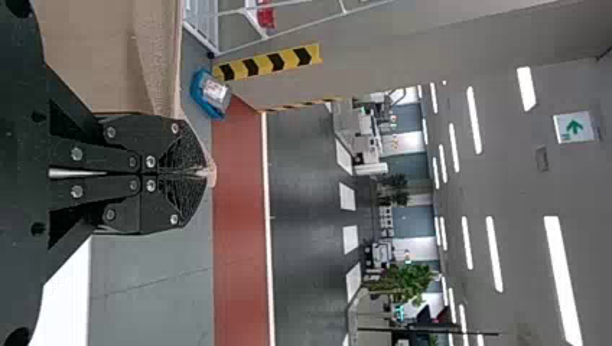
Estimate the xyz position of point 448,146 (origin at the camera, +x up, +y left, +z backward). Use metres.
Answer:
(0.743, -4.023, -9.144)

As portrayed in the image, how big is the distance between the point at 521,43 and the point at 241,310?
2.696 metres

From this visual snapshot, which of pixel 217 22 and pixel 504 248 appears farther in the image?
pixel 504 248

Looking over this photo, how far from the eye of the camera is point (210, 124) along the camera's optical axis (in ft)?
7.162

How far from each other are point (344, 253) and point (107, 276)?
17.578 feet

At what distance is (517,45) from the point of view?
2.049 meters

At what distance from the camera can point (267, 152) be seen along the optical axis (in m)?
3.143

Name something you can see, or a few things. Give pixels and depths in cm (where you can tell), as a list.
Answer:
- blue bin (205, 94): 201.5 cm
- towel (107, 58)

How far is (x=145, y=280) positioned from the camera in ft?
4.851

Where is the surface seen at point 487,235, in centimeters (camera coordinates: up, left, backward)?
(-119.1, -327.6, -578.0)

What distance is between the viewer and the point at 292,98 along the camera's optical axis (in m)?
2.680

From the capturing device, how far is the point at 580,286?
110.43 inches

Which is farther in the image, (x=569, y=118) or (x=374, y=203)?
(x=374, y=203)

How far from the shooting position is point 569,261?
9.668 ft

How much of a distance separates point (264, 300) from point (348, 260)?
4.162m

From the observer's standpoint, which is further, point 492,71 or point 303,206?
point 303,206

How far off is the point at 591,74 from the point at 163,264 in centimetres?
322.4

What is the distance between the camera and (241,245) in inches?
96.65
